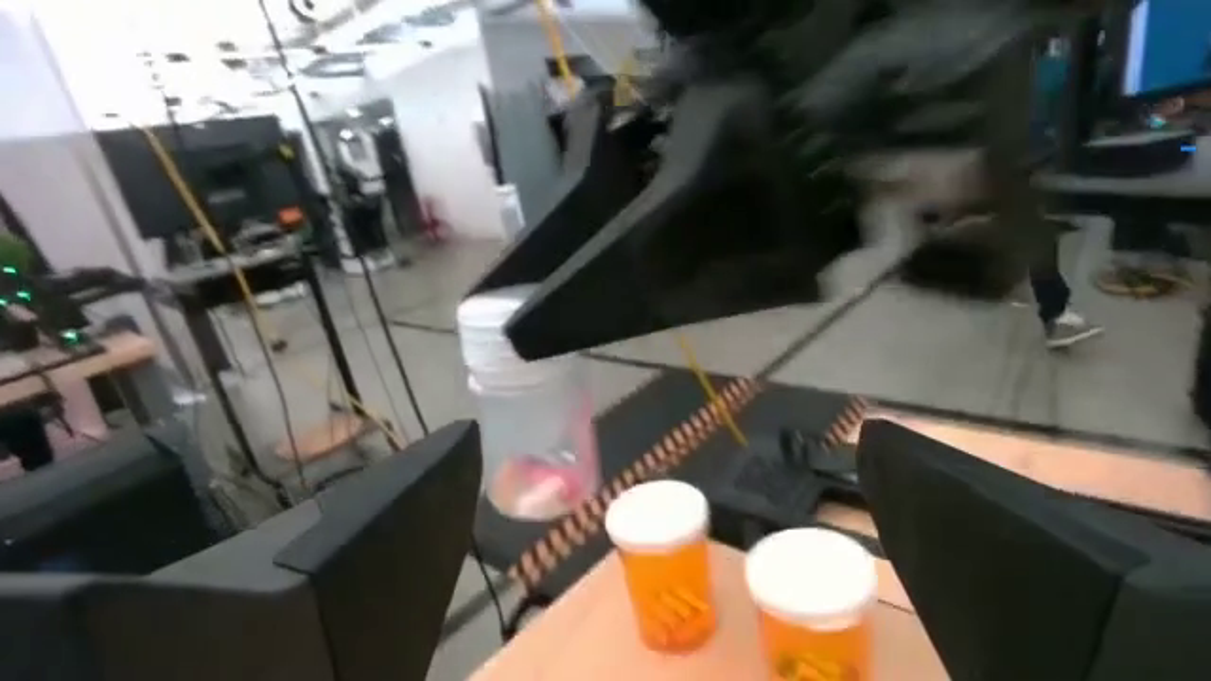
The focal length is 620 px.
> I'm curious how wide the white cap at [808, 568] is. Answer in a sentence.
The breadth of the white cap at [808, 568] is about 4.5 cm.
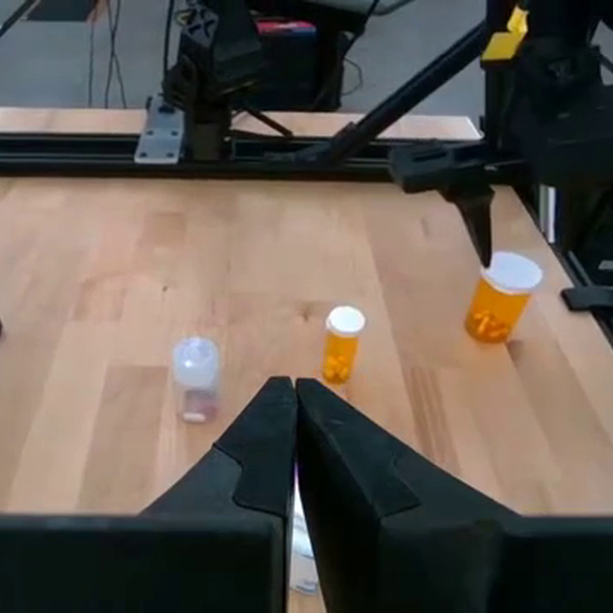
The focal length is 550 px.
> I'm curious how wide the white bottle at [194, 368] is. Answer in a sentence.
The breadth of the white bottle at [194, 368] is about 3.0 cm.
